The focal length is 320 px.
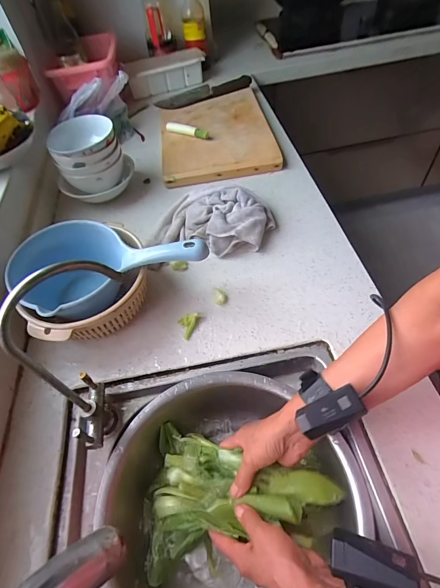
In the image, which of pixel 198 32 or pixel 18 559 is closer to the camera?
pixel 18 559

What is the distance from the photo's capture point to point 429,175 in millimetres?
1699

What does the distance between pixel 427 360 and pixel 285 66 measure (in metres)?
1.108

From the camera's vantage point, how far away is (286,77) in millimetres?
1106

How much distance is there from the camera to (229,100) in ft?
3.056

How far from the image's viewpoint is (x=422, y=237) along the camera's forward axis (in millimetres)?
1814

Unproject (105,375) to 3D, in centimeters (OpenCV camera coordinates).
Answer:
(-17.2, 12.3, 48.5)

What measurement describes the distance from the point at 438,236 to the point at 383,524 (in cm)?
187.7

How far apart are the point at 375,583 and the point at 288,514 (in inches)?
4.38

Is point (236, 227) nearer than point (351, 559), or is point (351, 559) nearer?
point (351, 559)

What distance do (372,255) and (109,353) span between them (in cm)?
174.6

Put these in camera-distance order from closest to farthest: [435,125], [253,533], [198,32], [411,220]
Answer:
[253,533]
[198,32]
[435,125]
[411,220]

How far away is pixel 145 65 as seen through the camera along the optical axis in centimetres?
92.7

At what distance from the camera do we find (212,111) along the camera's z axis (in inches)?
35.74

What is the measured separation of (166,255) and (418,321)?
0.328m

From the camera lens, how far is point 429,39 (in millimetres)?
1047

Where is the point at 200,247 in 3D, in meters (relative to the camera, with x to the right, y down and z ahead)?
(-0.028, -0.067, 0.462)

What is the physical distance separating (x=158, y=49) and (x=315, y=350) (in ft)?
3.237

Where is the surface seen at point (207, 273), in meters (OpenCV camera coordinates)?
(-0.022, -0.038, 0.587)

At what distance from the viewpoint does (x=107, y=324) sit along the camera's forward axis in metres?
0.481

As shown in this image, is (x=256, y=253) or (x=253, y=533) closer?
(x=253, y=533)

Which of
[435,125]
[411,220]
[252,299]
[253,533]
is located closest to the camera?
[253,533]

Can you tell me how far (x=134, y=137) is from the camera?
2.875ft
